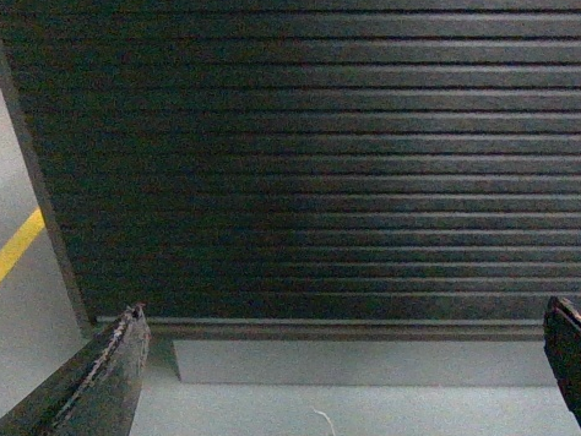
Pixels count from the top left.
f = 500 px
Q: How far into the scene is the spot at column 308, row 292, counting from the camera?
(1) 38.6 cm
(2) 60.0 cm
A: (2)
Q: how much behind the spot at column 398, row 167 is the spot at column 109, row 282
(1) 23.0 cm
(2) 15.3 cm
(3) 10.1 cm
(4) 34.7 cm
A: (3)
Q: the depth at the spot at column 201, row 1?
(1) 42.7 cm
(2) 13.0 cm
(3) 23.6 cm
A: (1)
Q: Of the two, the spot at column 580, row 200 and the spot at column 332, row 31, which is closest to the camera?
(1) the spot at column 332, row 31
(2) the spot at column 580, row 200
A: (1)
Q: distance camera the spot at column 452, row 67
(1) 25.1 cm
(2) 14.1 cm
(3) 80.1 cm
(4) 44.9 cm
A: (4)
